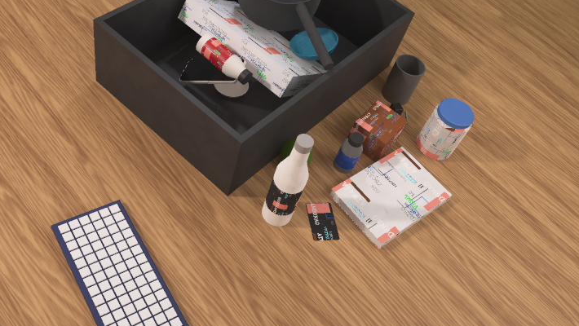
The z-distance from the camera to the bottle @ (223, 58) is 1.2 m.
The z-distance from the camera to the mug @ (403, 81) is 1.4 m.
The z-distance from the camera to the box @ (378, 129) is 1.3 m.
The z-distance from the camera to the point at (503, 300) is 1.2 m.
